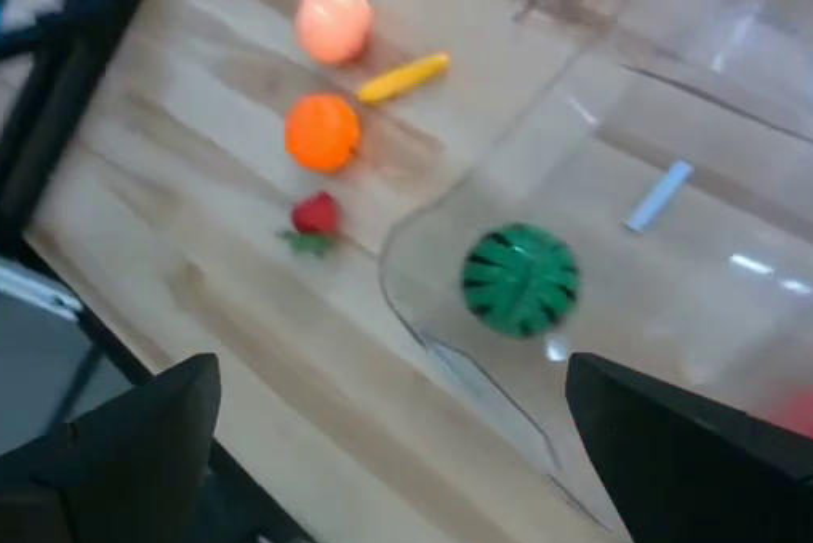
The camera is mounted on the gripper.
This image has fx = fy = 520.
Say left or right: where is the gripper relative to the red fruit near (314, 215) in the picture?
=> right
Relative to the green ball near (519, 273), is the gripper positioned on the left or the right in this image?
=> left
